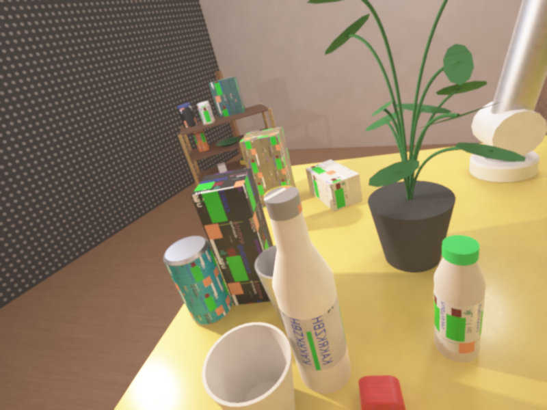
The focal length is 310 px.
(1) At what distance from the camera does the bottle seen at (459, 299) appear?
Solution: 29.6 centimetres
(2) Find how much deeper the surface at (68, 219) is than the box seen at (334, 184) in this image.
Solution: 176.9 centimetres
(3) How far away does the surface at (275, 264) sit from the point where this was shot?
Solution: 29.2 centimetres
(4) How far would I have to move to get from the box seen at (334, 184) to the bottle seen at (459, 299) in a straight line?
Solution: 37.4 centimetres
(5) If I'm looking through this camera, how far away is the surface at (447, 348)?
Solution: 33.6 centimetres
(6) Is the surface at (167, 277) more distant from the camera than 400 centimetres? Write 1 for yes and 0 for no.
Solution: 0
